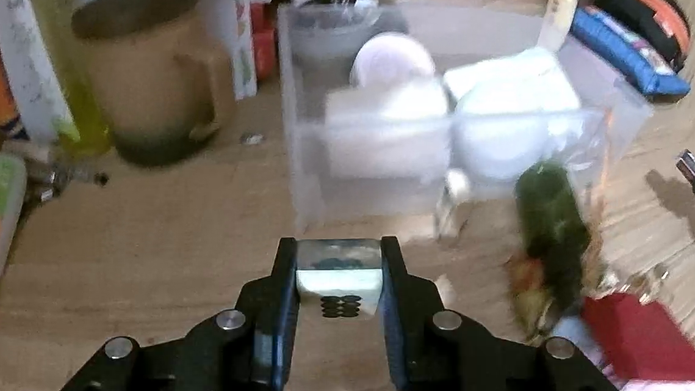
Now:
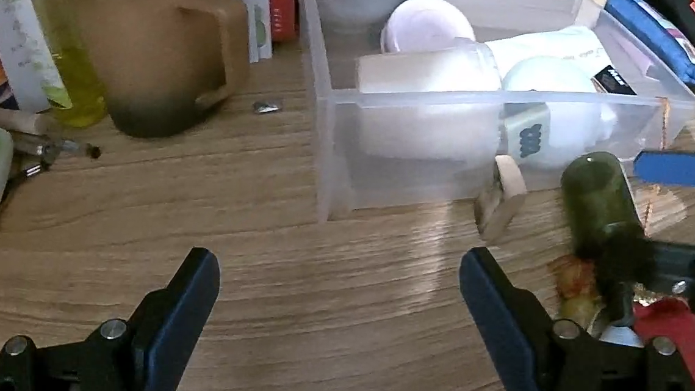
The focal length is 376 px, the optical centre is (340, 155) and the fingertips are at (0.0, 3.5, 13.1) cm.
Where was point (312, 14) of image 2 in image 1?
[286, 56]
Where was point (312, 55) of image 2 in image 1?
[285, 93]
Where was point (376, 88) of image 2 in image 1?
[339, 120]
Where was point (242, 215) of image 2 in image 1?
[231, 230]
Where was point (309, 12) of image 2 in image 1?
[284, 54]
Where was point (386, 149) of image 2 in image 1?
[351, 171]
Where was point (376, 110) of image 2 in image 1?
[340, 138]
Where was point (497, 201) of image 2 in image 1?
[448, 210]
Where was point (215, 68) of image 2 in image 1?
[205, 106]
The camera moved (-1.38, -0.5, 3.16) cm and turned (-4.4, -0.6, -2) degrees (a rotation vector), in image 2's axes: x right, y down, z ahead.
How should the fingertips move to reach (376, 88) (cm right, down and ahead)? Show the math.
In image 1: (339, 120)
Lens distortion: small
Corrected for the turn = (339, 120) rotated by (4.4, 0.6, 2) degrees = (345, 91)
Disparity in x = 345 - 376 = -31 px
Pixels from centre = 345 - 340 = 5 px
Depth = (focal length · move right - pixels from centre · move ahead) / disparity = (376 · (-1.38) - 5 · 3.16) / (-31) = (-518.88 - 15.8) / (-31) = -534.68 / (-31) = 17.2 cm
Right of the camera = (x - centre x) · depth / focal length = (376 - 340) · 17.2 / 376 = 1.6 cm
Down from the camera = (y - centre y) · depth / focal length = (88 - 155) · 17.2 / 376 = -3.1 cm
Offset = (right, down, depth) - fingertips = (1.6, -3.1, 17.2) - (0.0, 3.5, 13.1) = (1.6, -6.6, 4.1) cm
Between the fingers? no
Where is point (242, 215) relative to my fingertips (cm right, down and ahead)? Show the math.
In image 1: (231, 230)
Lens distortion: too large to triangulate
Estimated depth ≈ 18.4 cm
Right of the camera ≈ -5.0 cm
Down from the camera ≈ 3.0 cm
Offset = (right, down, depth) - fingertips = (-5.0, 3.0, 18.4) - (0.0, 3.5, 13.1) = (-5.0, -0.5, 5.3) cm
Between the fingers? no
